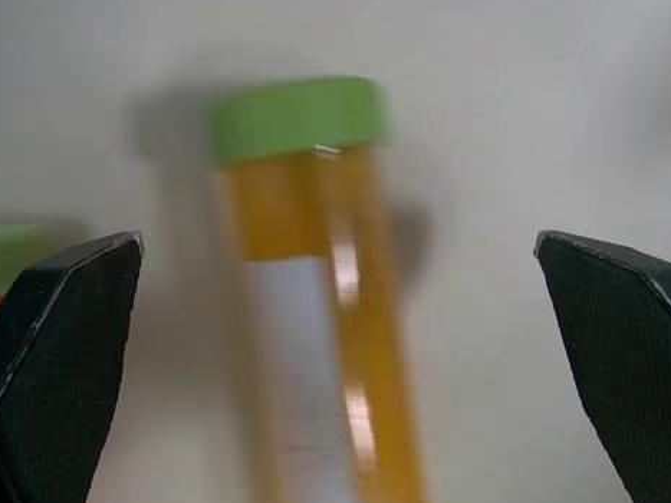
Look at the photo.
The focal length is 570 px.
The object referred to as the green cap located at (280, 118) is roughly 3.2 centimetres long.
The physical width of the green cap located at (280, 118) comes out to 1.2 centimetres.
